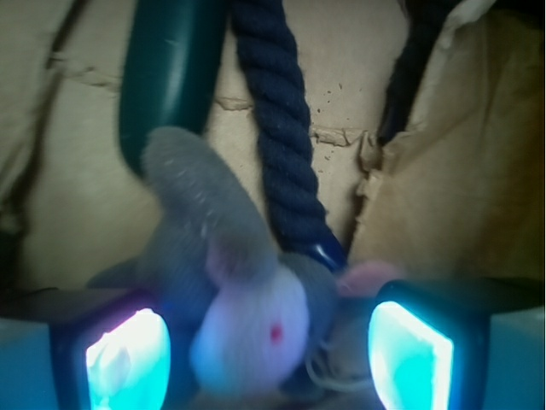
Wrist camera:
> Tell me if point x=354, y=347 is farther away than the gray animal at x=242, y=299. Yes or no?
Yes
> What distance is point x=260, y=158 from the camera at? Round it.
9 cm
> How much depth separates point x=429, y=83 from point x=415, y=15? Round it.
2 cm
> Tell me the distance from the viewpoint to point x=230, y=114. Round it.
9 cm
> From this vantage point, how far off is point x=537, y=162? Round it.
9 cm
> Taking depth into account, what's the distance between point x=61, y=237 and point x=230, y=114? Round it.
6 cm
